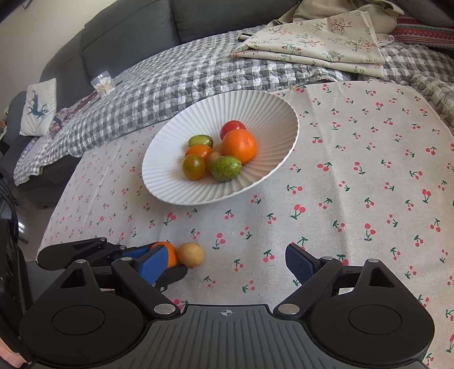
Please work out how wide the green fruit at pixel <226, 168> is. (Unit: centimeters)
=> From the image, the width of the green fruit at pixel <226, 168> is estimated at 3.3 cm.
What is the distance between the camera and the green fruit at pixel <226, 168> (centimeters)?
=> From the viewpoint of this photo, the green fruit at pixel <226, 168> is 21.6 cm away.
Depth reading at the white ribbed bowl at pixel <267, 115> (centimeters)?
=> The white ribbed bowl at pixel <267, 115> appears at a camera distance of 26.9 cm.
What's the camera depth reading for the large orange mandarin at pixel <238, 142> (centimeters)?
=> The large orange mandarin at pixel <238, 142> sits 22.7 cm from the camera.
